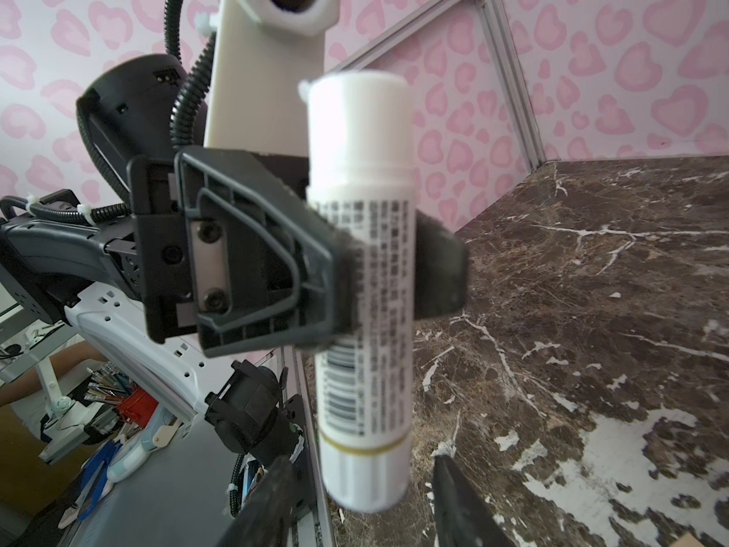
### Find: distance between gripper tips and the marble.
The fingertips are 31.8 cm from the marble.

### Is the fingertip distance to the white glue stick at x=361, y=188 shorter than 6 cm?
no

